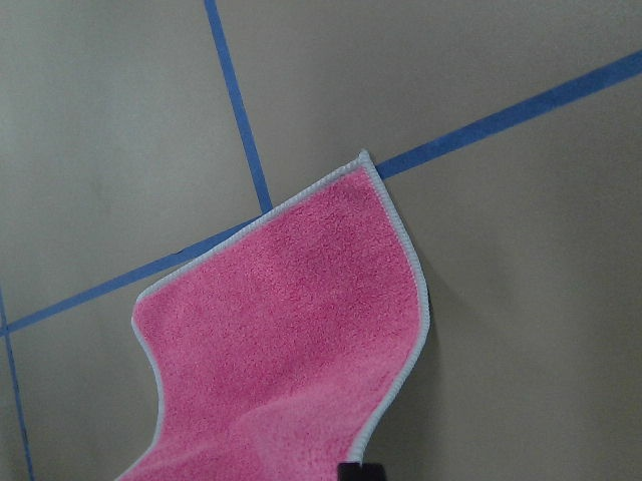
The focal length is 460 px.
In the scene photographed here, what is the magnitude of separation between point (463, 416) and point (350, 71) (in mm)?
214

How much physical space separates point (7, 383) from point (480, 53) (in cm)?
58.4

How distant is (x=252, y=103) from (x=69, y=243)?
25.2 centimetres

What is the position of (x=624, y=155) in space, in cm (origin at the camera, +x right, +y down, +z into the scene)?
(14.1, -3.9, 21.5)

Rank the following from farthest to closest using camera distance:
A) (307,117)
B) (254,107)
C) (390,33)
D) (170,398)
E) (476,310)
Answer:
(170,398) > (254,107) > (307,117) > (390,33) > (476,310)

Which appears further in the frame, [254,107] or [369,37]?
[254,107]

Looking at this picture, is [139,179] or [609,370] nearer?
[609,370]

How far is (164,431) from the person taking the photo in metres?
0.380

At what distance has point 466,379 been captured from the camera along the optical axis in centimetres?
25.6

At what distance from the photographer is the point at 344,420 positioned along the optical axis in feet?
0.790

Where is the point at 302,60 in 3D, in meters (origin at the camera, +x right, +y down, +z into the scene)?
(-0.012, -0.117, 0.304)

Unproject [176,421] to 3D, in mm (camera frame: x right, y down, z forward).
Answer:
(-117, 148, 373)

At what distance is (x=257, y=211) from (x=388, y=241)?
4.05 inches

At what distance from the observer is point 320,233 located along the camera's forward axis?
29.8cm

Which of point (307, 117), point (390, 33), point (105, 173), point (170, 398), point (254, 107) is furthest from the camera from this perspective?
point (105, 173)

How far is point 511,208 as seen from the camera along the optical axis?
0.241 m

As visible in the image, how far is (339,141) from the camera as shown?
0.292 metres

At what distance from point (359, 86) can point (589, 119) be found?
0.418 feet

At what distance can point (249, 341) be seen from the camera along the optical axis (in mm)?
332

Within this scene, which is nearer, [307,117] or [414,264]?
[414,264]

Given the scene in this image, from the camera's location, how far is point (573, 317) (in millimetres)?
228

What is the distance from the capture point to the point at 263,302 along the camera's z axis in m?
0.324

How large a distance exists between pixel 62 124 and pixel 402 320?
384mm
